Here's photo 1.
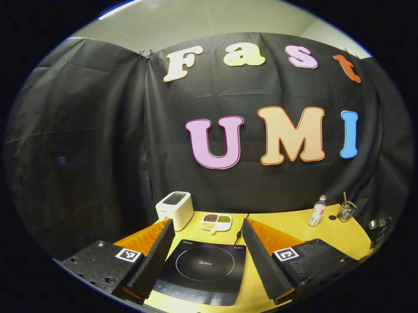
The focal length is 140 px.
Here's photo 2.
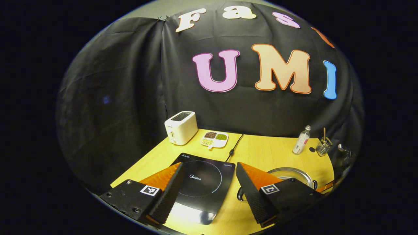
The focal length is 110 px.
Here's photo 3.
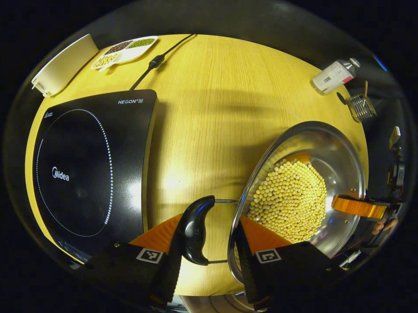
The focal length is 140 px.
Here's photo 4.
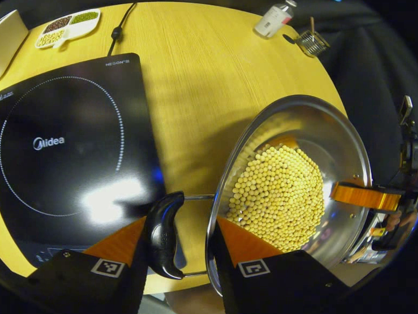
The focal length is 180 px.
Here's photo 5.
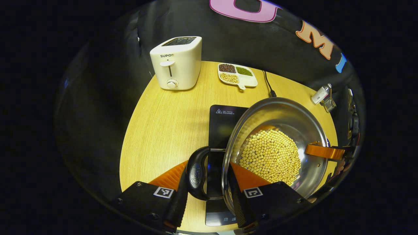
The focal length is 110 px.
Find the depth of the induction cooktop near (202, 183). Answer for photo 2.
Roughly 278 millimetres.

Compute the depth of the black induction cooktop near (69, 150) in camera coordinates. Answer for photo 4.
Roughly 125 millimetres.

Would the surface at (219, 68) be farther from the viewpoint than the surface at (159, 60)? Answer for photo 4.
Yes.

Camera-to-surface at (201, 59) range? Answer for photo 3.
Roughly 221 millimetres.

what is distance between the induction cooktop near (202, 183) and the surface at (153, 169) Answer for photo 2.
Roughly 230 millimetres.

